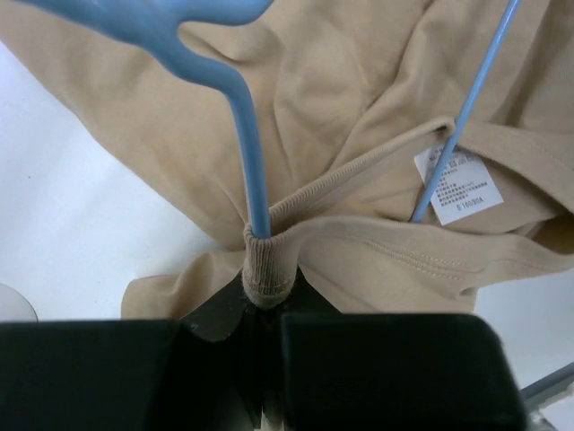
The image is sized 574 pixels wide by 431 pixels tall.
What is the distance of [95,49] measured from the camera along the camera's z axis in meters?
0.179

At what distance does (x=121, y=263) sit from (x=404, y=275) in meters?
0.174

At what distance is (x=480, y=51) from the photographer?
6.00 inches

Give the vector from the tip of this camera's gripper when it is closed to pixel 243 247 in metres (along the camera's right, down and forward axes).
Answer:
(-0.021, 0.000, 0.058)

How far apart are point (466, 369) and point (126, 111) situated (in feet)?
0.659

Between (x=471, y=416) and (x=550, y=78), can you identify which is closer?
(x=471, y=416)

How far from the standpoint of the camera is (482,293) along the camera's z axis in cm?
21.2

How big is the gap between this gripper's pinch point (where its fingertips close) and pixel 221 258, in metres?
0.062

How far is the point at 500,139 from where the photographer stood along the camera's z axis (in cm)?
14.9

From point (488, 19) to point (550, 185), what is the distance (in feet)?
0.247

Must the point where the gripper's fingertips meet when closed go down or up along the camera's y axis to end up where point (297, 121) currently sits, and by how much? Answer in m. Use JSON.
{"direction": "up", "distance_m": 0.063}

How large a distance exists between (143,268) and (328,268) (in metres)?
0.131

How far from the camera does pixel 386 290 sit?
0.519 ft

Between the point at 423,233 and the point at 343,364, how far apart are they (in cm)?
13.1

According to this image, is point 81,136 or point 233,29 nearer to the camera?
point 233,29

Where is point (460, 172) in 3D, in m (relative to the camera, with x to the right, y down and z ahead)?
(0.074, -0.019, 0.152)

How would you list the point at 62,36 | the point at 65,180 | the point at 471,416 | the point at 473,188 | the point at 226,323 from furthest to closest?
the point at 65,180 > the point at 62,36 > the point at 473,188 > the point at 226,323 > the point at 471,416

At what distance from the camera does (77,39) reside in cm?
17.9

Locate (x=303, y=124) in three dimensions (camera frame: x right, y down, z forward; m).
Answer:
(0.006, -0.043, 0.165)

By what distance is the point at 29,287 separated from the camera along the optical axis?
238mm

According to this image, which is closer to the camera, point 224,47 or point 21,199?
point 224,47

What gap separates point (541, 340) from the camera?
220 mm

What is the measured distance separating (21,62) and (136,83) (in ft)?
0.211

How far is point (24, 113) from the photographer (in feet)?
0.646

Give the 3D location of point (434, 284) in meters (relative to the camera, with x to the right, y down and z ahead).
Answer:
(0.066, 0.031, 0.159)

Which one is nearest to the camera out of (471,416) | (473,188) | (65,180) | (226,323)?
(471,416)

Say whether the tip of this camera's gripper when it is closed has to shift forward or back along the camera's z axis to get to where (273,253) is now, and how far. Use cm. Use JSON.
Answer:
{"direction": "back", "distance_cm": 4.5}
